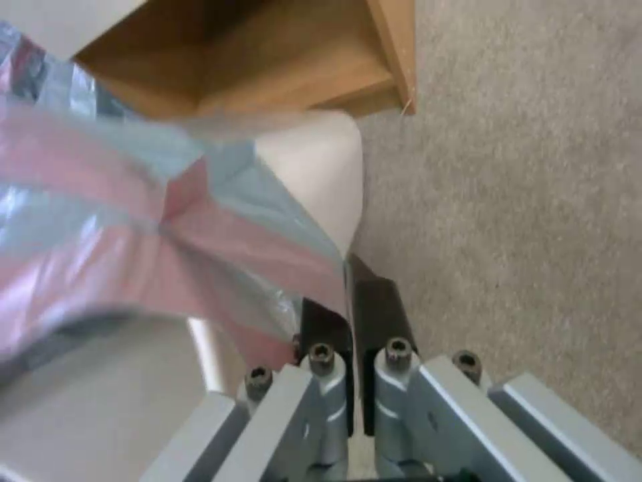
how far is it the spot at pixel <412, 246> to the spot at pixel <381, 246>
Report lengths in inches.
1.7
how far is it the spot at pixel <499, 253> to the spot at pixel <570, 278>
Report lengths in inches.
2.8
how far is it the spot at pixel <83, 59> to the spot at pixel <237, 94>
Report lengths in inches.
8.5
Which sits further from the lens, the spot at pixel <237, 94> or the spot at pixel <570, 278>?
spot at pixel <237, 94>
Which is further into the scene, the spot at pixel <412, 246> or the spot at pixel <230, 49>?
spot at pixel <230, 49>
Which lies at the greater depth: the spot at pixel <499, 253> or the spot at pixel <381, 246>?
spot at pixel <381, 246>
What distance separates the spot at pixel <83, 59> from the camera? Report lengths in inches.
17.4
